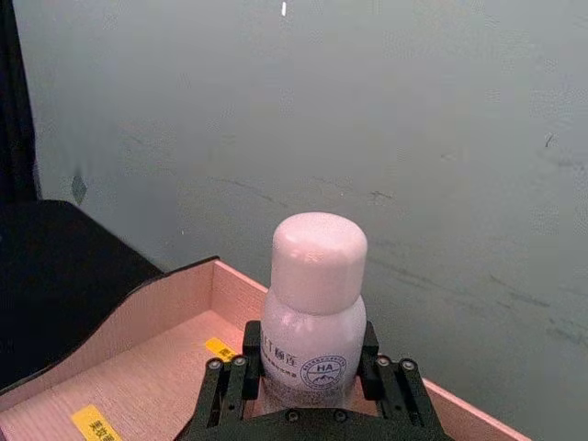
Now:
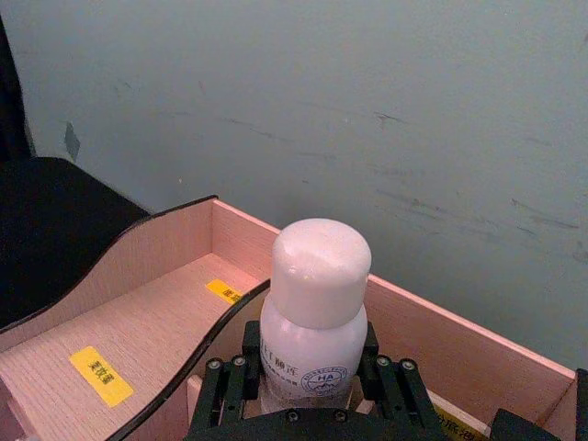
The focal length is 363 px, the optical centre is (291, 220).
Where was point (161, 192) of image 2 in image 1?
[162, 242]
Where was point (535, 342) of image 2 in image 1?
[516, 412]
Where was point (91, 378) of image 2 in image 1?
[91, 439]
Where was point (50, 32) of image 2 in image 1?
[70, 89]
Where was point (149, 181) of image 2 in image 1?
[151, 231]
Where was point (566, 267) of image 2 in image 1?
[541, 341]
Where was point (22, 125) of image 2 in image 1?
[31, 168]
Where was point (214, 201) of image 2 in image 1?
[216, 262]
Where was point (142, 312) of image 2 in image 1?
[143, 371]
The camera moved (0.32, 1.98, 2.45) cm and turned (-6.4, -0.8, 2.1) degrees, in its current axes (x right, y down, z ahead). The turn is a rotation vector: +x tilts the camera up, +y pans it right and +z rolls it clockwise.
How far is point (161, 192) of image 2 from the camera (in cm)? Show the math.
Match in image 1: (162, 242)
Lens distortion: small
Corrected for the turn = (162, 242) rotated by (6.4, 0.8, -2.1) degrees = (168, 206)
Shift in y = 206 − 192 = 14 px
Pixels from centre = 206 − 220 = -14 px
Depth = (focal length × move down − pixels from centre × move ahead) ÷ shift = (363 × 1.98 − (-14) × 2.45) ÷ 14 = (718.74 − (-34.3)) ÷ 14 = 753.04 ÷ 14 = 53.8 cm
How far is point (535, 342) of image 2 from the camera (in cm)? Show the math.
Match in image 1: (516, 412)
Lens distortion: small
Corrected for the turn = (516, 412) rotated by (6.4, 0.8, -2.1) degrees = (518, 356)
Shift in x = 518 − 535 = -17 px
Pixels from centre = 518 − 291 = 227 px
Depth = (focal length × move right − pixels from centre × move ahead) ÷ shift = (363 × 0.32 − 227 × 2.45) ÷ (-17) = (116.16 − 556.15) ÷ (-17) = -439.99 ÷ (-17) = 25.9 cm
